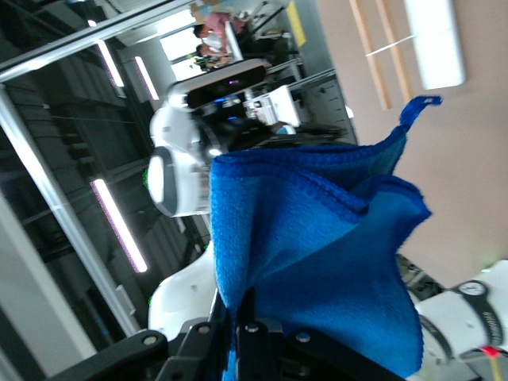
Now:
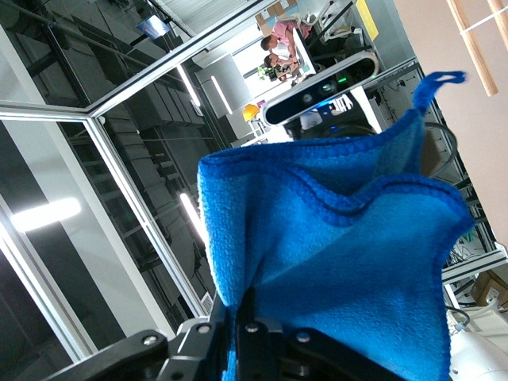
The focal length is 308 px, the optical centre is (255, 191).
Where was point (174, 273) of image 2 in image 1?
[88, 260]
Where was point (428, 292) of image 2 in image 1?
moved
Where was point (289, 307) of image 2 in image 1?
moved
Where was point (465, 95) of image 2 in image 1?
[368, 108]
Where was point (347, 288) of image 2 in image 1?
moved
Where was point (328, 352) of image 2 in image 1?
on the gripper
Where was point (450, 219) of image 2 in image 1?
moved
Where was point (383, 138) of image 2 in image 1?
moved
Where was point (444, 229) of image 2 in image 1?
moved
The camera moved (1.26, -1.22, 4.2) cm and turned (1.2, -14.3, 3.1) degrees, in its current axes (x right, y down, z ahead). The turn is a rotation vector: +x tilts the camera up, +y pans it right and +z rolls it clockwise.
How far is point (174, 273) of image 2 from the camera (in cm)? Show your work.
In image 1: (88, 260)
Lens distortion: small
Corrected for the turn = (88, 260) rotated by (-1.2, 14.3, -3.1) degrees = (180, 266)
Parallax in y = 266 - 273 = -7 px, too small to triangulate
Depth by eye ≈ 117.8 cm
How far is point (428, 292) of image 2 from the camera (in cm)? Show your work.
In image 1: it moved, so can't triangulate
Depth by eye ≈ 14.1 cm
